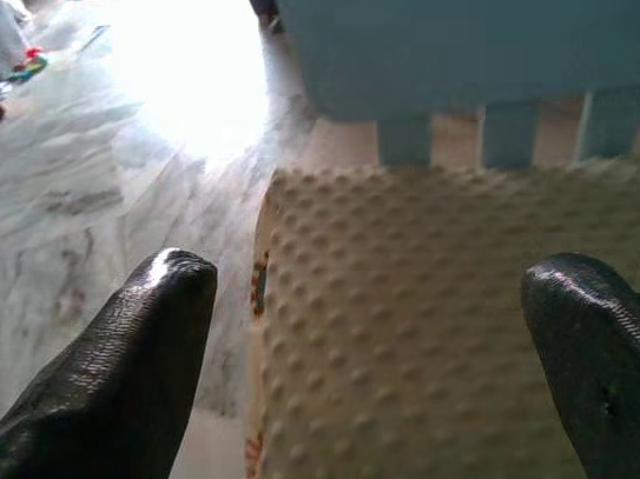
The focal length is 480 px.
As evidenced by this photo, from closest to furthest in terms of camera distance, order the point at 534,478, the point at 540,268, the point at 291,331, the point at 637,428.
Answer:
the point at 637,428 < the point at 540,268 < the point at 534,478 < the point at 291,331

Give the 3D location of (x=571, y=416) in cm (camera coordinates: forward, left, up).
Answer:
(8.1, -4.4, -3.1)

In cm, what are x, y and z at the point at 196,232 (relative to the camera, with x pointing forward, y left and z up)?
(99.3, 25.1, 1.3)

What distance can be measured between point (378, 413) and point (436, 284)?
9.4 cm

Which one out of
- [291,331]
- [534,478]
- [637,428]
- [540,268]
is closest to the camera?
[637,428]

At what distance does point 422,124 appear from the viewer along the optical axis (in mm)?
393

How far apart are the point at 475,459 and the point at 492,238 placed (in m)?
0.151

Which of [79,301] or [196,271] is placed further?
[79,301]

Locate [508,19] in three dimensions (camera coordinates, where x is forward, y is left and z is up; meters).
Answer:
(0.346, -0.137, 0.159)

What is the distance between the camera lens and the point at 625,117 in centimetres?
39.5

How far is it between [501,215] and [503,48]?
0.414 ft

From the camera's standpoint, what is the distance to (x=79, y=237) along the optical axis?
102.9 cm

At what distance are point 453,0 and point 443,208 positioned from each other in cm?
14.7

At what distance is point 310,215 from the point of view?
1.212 ft

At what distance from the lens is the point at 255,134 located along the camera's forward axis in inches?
47.04

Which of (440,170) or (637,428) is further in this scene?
(440,170)

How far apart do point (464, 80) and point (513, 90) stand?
0.041m

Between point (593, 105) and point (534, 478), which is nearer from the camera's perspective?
point (534, 478)

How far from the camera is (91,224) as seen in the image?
3.444ft

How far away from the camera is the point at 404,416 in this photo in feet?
0.859

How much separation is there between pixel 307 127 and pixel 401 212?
0.868 meters

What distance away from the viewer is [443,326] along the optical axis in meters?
0.292

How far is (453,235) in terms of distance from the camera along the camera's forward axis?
33.9 centimetres
